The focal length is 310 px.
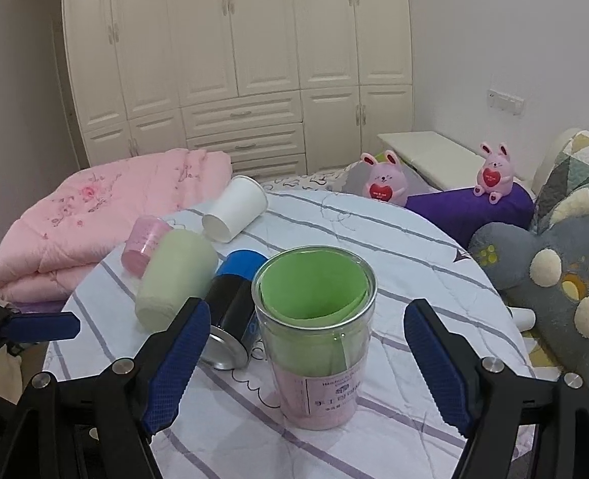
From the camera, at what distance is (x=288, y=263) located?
0.19 metres

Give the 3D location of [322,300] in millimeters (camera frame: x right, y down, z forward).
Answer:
(17, 38, 191)

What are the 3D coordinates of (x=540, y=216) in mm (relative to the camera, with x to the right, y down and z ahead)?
(719, -57, 708)

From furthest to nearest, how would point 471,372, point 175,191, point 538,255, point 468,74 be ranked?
point 468,74 > point 175,191 > point 538,255 > point 471,372

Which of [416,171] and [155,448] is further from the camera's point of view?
[416,171]

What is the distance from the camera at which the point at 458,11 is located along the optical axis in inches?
44.53

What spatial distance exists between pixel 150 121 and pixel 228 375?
6.700 feet

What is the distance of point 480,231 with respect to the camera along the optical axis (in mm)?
725

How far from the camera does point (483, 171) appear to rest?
765 mm

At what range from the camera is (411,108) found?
1.97 meters

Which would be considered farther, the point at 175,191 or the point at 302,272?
the point at 175,191

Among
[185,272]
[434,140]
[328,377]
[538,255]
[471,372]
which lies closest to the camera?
[471,372]

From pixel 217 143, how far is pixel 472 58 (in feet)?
5.36

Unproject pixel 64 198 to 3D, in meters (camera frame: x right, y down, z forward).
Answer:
(-0.965, -0.154, 1.041)

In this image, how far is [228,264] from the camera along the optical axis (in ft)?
1.03

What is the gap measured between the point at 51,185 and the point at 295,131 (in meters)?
2.65

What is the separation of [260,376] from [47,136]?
3632mm

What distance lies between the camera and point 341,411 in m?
0.20

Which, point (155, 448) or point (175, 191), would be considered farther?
point (175, 191)

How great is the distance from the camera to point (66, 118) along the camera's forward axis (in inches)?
108.42

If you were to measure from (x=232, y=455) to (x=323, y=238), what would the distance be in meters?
0.30

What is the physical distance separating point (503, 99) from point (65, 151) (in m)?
3.98

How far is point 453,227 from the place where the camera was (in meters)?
0.74
